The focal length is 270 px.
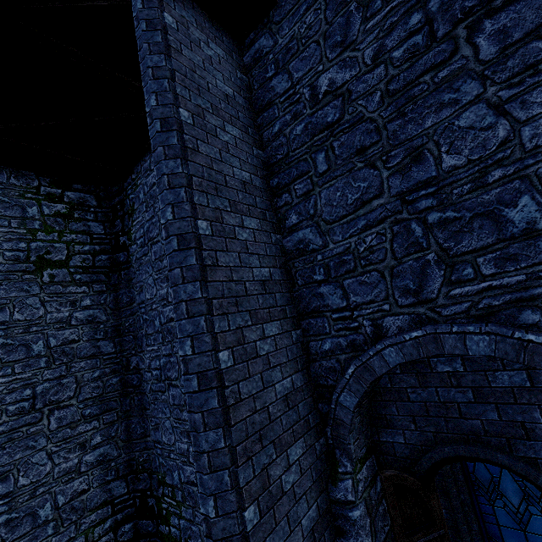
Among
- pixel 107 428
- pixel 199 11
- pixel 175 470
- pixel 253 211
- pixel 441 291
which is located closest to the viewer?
pixel 441 291

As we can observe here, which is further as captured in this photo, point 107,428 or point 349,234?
point 107,428

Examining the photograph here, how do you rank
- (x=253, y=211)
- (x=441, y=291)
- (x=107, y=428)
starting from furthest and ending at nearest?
(x=107, y=428), (x=253, y=211), (x=441, y=291)

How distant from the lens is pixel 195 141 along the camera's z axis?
135 inches

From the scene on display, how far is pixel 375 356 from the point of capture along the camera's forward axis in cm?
331

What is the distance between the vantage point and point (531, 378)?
2986 millimetres

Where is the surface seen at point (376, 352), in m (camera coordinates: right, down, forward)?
(1.28, 1.00, 3.30)

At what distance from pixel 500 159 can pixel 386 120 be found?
1.32 metres

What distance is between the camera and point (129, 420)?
7.29m

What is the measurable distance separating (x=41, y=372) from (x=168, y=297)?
11.2 ft

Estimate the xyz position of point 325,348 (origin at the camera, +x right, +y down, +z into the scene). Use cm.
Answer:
(77, 109, 383)

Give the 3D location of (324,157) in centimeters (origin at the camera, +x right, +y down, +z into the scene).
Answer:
(77, -163, 388)

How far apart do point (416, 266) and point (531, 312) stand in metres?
1.05

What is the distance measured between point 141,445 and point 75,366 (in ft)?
8.78

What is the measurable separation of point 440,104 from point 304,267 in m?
2.49

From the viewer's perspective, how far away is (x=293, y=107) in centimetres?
424

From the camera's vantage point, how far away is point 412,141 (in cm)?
316

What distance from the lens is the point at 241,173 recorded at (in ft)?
13.1

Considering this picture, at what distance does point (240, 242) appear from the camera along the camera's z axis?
11.7 feet

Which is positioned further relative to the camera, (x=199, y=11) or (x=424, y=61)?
(x=199, y=11)

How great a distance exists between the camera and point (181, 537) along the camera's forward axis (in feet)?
19.7

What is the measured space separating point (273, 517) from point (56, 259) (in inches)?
305

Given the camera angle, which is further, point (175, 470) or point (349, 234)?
point (175, 470)
